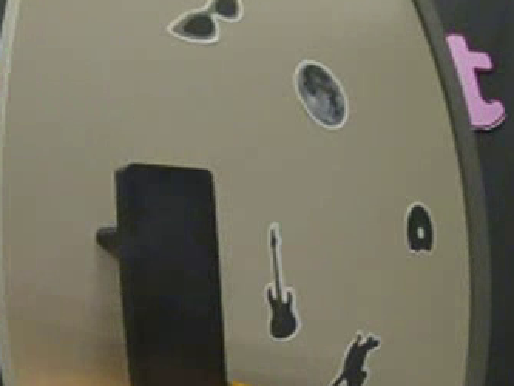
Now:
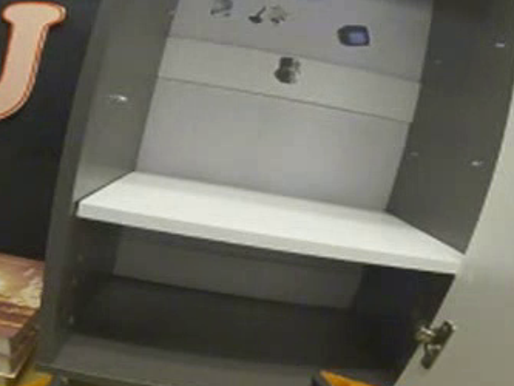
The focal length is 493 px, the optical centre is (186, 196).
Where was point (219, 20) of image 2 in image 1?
hidden
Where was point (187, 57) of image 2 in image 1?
hidden
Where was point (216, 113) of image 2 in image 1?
hidden
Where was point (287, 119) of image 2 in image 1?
hidden
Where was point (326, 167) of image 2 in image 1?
hidden
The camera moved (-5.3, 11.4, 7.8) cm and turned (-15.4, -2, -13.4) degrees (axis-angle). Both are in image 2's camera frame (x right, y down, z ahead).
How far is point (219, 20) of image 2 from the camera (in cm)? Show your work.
In image 1: hidden, so can't triangulate
Depth ≈ 79.3 cm
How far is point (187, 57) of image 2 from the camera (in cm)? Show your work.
In image 1: hidden, so can't triangulate
Depth ≈ 80.4 cm
